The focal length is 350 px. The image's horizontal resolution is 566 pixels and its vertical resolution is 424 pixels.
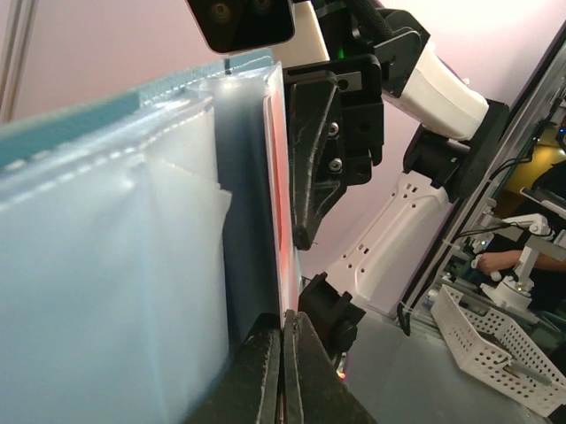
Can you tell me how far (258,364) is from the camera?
0.066 metres

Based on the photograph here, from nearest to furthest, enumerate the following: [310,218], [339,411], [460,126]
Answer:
[339,411]
[310,218]
[460,126]

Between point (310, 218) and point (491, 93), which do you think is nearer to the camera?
point (310, 218)

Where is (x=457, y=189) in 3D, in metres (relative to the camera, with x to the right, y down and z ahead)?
(0.224, -0.028, 0.445)

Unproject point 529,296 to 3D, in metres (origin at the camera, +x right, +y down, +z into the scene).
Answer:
(0.860, 0.294, 1.209)

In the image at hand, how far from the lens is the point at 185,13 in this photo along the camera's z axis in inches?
26.86

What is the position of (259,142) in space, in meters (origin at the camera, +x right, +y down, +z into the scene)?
(-0.006, -0.017, 0.083)

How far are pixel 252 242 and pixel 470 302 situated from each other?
1.044 meters

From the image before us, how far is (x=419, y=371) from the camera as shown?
0.663m

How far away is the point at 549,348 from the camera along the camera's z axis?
122.2 centimetres

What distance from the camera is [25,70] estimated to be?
0.730m

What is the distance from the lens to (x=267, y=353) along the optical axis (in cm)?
7.1

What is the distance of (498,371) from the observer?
690 mm

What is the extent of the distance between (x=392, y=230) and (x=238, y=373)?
427 millimetres

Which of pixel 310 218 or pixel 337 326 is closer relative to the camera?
pixel 310 218

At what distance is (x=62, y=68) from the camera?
2.376 ft

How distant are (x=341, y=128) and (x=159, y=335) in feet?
0.453

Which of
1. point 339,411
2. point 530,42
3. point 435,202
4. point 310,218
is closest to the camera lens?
point 339,411

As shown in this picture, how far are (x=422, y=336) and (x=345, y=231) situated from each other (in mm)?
301

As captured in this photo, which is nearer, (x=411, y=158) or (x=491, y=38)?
(x=411, y=158)

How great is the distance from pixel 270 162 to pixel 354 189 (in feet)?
2.271

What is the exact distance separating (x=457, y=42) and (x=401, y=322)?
23.62 inches

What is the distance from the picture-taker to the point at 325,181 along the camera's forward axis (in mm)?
184
